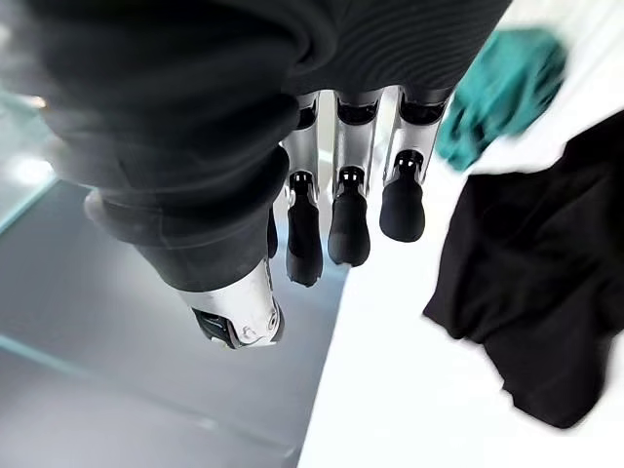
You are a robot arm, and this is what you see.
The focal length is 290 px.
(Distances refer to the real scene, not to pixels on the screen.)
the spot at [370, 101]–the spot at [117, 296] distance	51 inches
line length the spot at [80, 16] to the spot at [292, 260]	4 inches
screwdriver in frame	No
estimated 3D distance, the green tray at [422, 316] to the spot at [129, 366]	No green tray in this image
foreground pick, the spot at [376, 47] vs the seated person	Not found
